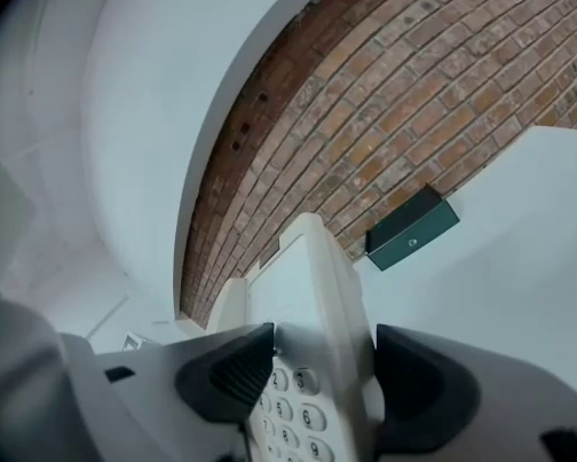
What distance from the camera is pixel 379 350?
6.9 cm

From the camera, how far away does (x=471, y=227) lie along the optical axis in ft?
0.819

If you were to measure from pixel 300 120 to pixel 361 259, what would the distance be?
0.513 meters

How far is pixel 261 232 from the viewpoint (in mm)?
760

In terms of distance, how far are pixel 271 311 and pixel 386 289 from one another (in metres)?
0.381

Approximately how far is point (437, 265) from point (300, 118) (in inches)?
21.36

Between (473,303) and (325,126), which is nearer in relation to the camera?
(473,303)

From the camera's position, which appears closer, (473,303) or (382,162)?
(473,303)

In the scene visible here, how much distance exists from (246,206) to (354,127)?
502 mm

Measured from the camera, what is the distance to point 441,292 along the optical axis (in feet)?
0.769

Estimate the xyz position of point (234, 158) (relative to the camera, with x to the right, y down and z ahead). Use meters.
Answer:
(-0.213, -0.276, 0.650)

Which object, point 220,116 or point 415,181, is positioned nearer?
point 415,181

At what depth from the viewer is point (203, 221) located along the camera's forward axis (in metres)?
0.909

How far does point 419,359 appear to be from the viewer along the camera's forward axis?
0.137 feet

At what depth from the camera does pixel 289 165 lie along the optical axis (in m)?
0.570

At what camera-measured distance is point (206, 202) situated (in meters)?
0.827

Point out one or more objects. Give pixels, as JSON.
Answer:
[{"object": "telephone", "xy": [300, 413]}]

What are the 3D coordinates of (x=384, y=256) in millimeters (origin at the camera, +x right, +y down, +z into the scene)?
(250, 65, 408)
